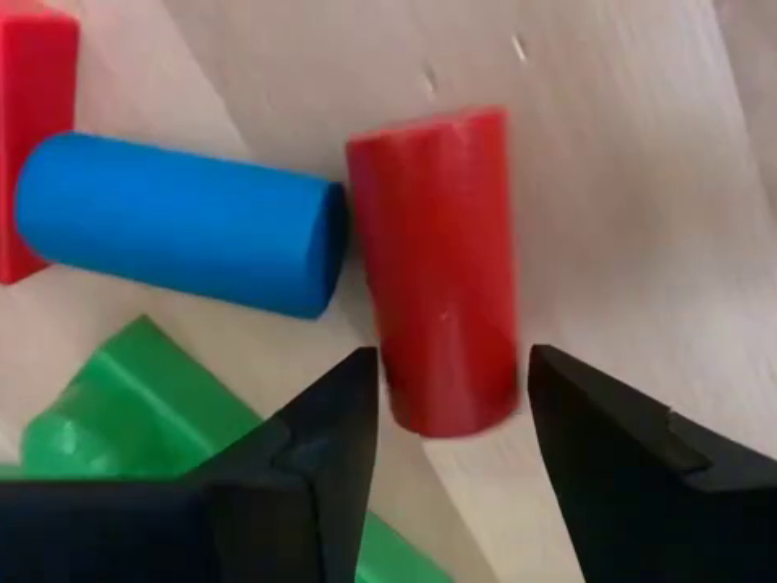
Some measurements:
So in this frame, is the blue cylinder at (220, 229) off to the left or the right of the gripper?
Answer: left
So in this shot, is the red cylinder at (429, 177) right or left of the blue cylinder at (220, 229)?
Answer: right
